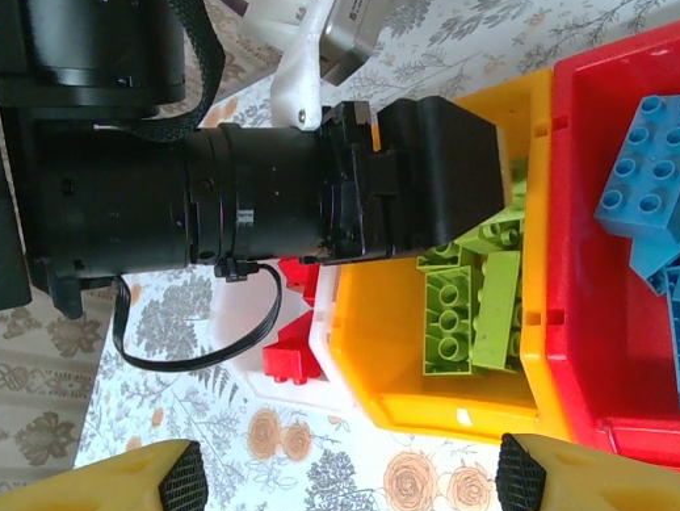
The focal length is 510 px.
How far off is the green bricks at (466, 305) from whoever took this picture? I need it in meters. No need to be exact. Approximately 0.31 meters.
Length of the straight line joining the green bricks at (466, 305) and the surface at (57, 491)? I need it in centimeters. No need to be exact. I'd say 26 centimeters.
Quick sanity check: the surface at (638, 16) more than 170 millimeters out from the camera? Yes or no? Yes
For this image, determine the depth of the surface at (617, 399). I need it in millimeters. About 225 millimeters from the camera.
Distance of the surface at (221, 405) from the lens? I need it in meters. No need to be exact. Around 0.47 meters.
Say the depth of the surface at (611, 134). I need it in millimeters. I'd say 248 millimeters.
